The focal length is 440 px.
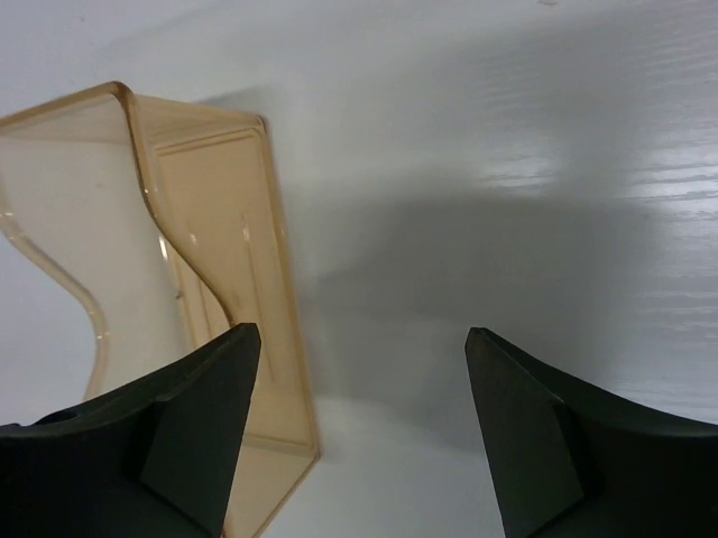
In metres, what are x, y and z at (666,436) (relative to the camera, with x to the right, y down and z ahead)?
(0.038, 0.020, 0.055)

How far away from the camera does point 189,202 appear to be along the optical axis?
19.0cm

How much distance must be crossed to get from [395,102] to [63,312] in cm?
23.7

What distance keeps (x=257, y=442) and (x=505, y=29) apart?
19.3cm

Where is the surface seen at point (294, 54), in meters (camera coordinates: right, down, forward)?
(-0.027, -0.081, 0.161)

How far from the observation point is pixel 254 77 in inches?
6.71

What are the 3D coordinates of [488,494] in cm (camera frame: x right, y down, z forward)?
(4.7, 8.5, 16.9)

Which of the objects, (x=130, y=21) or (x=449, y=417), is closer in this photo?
(x=449, y=417)

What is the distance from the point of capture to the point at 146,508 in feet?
0.24

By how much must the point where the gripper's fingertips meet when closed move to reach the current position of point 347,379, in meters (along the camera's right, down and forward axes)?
(-0.006, 0.022, 0.036)

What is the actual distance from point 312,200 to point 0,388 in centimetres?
30.9

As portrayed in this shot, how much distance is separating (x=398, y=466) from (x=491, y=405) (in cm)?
8.1

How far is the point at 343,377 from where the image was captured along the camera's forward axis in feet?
0.61

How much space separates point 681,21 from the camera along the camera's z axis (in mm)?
113

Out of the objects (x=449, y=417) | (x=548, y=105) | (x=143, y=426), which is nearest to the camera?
(x=143, y=426)

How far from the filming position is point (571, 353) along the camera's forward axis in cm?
14.4

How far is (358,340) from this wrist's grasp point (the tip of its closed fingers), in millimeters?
29

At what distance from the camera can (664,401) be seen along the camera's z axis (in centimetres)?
13.5

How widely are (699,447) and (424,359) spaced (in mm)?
123

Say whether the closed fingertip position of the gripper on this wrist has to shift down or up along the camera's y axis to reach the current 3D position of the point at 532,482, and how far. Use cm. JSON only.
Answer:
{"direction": "down", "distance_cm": 2.2}

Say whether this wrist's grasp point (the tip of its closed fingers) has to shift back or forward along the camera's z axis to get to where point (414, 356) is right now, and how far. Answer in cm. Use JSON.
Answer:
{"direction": "forward", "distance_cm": 2.0}

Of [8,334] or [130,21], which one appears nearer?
[130,21]

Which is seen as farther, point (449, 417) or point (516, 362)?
point (449, 417)

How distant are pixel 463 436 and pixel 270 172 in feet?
0.42

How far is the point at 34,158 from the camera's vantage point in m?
0.24

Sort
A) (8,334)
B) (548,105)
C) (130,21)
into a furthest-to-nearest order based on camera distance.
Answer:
(8,334) > (130,21) > (548,105)

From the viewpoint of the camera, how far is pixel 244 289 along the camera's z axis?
0.618 feet
